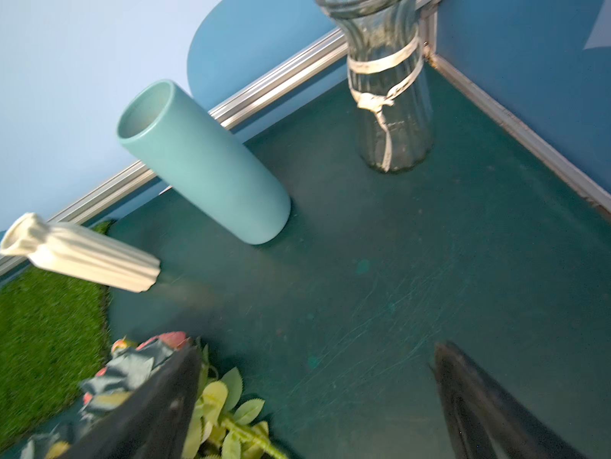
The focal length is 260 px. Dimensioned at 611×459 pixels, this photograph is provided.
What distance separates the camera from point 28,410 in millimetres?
433

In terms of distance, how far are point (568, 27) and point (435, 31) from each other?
203mm

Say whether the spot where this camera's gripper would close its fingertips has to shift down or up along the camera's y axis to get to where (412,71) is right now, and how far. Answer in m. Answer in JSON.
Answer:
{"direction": "up", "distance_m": 0.192}

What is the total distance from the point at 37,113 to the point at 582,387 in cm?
72.0

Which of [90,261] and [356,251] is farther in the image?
[90,261]

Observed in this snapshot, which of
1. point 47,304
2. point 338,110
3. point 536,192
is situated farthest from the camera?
point 47,304

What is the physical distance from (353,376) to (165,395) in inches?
9.49

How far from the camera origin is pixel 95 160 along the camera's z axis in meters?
0.467

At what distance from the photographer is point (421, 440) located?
24.1 centimetres

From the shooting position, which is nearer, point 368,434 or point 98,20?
point 368,434

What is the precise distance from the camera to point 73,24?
0.323 m

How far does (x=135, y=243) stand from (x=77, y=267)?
15.9 centimetres

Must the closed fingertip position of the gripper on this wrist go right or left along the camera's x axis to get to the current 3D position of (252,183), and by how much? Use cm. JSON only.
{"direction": "left", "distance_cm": 6.9}

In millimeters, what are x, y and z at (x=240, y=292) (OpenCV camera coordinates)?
(-93, 83, 377)

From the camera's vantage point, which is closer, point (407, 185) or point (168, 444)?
point (168, 444)

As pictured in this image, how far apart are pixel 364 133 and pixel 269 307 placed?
244 millimetres

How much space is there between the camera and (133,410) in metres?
0.076

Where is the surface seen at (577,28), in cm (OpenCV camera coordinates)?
(24.6, -16.9, 21.6)

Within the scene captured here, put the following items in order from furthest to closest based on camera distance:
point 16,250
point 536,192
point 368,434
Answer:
1. point 16,250
2. point 536,192
3. point 368,434

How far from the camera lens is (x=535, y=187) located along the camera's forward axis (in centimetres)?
28.5

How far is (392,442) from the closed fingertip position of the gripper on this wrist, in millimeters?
221

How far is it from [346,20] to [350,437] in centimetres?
35.8

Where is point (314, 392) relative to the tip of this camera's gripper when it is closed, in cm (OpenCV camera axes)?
(0.7, 12.0, 19.4)

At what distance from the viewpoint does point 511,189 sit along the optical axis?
11.54 inches

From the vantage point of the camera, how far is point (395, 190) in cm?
34.8

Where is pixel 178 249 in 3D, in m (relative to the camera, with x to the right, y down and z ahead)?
(-0.223, 0.031, 0.460)

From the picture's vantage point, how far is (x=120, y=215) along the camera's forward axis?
0.557m
